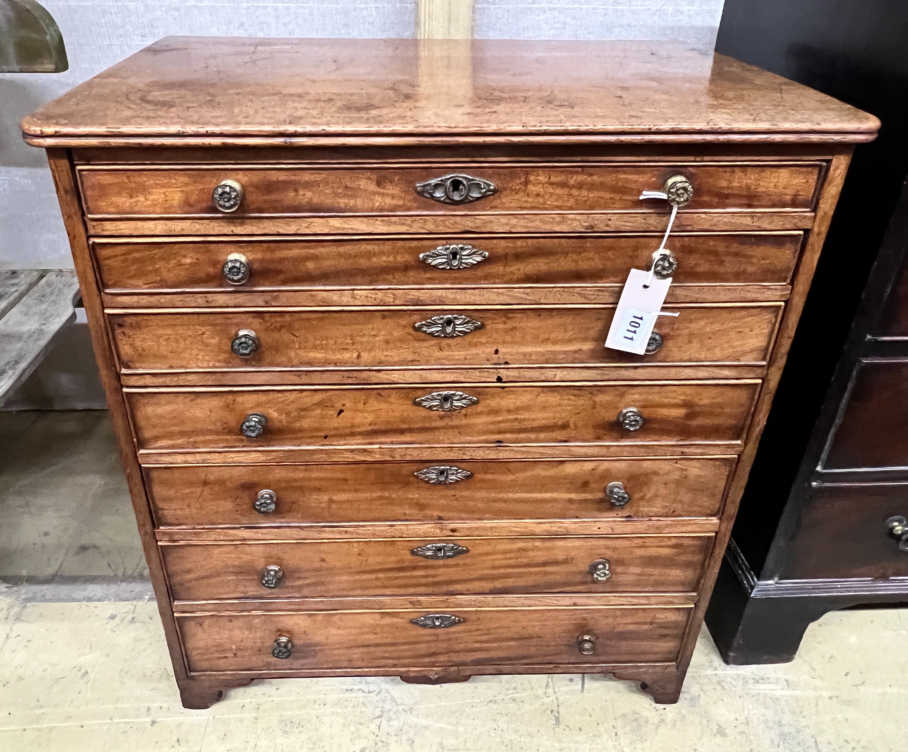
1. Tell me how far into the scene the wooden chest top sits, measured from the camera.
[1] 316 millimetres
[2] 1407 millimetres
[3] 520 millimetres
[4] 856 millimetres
[4] 856 millimetres
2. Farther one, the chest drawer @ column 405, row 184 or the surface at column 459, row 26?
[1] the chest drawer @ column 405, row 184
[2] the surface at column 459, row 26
[2] the surface at column 459, row 26
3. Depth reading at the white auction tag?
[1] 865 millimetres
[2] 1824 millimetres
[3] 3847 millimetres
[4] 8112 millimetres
[1] 865 millimetres
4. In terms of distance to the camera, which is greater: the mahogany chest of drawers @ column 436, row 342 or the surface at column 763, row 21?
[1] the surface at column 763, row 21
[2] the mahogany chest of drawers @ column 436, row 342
[1] the surface at column 763, row 21
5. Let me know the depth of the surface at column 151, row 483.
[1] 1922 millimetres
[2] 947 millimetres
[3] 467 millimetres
[2] 947 millimetres
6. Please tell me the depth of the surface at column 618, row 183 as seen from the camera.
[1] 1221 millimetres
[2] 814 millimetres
[2] 814 millimetres
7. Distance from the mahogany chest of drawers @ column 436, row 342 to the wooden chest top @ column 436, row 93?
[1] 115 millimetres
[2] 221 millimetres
[2] 221 millimetres
